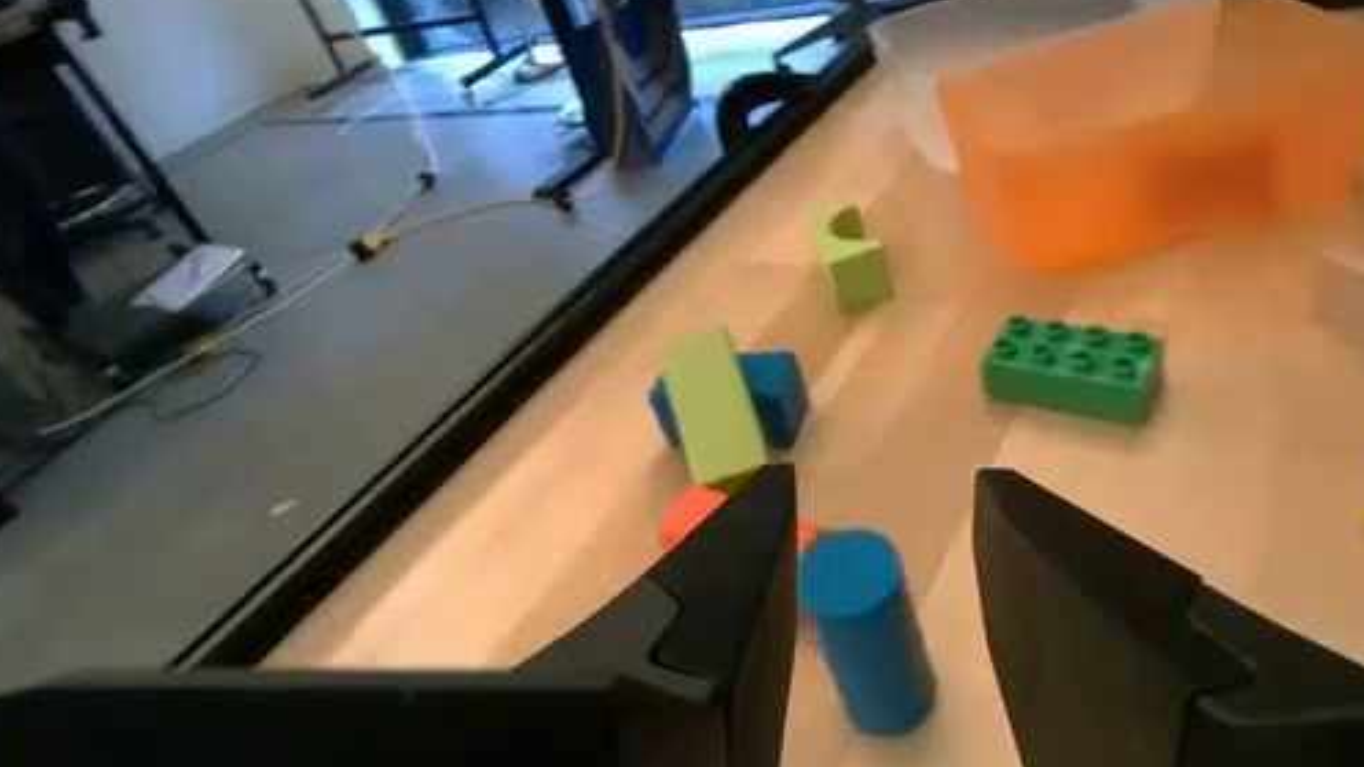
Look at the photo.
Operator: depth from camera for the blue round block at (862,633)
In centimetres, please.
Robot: Seen from the camera, the blue round block at (862,633) lies at a depth of 23.4 centimetres.
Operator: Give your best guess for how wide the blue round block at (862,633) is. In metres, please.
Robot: The breadth of the blue round block at (862,633) is about 0.027 metres.
